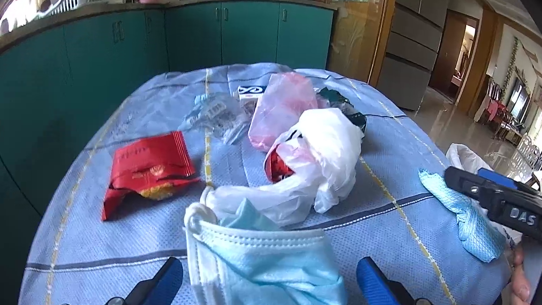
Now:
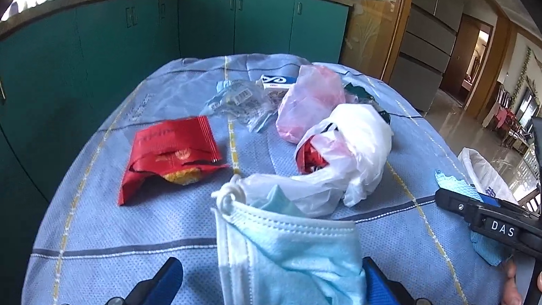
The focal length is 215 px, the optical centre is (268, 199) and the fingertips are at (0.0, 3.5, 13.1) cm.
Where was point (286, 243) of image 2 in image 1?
[255, 257]
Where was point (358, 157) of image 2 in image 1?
[322, 163]
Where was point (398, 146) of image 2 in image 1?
[379, 148]
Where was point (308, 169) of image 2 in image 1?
[276, 178]
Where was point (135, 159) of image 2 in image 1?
[114, 177]
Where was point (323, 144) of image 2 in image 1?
[287, 153]
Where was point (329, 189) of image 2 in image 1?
[298, 196]
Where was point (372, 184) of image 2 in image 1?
[343, 189]
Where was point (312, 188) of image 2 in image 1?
[279, 197]
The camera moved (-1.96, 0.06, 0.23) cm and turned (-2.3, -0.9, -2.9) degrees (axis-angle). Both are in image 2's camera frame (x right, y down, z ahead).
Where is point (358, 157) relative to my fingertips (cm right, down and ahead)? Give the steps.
Match in image 1: (322, 163)
Lens distortion: too large to triangulate
Depth ≈ 12.7 cm
Right of the camera ≈ 5.7 cm
Down from the camera ≈ -2.7 cm
Offset = (right, down, depth) - fingertips = (5.7, -2.7, 12.7) - (0.0, 3.5, 13.1) = (5.7, -6.2, -0.4) cm
If I closed now, would that point be between the fingertips? no
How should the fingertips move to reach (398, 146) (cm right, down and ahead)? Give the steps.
Match in image 1: (379, 148)
Lens distortion: too large to triangulate
Depth ≈ 23.1 cm
Right of the camera ≈ 16.5 cm
Down from the camera ≈ -6.7 cm
Offset = (right, down, depth) - fingertips = (16.5, -6.7, 23.1) - (0.0, 3.5, 13.1) = (16.5, -10.2, 10.0) cm
If I closed now, would that point be between the fingertips? no
